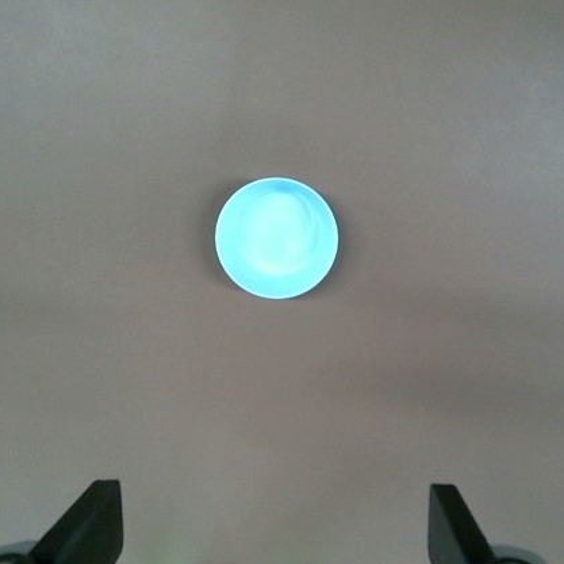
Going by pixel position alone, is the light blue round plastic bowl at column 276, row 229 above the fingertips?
Yes.

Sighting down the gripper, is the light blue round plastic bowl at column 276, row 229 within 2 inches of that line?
No.

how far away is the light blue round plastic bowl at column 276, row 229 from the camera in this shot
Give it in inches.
It's 21.7 inches away.

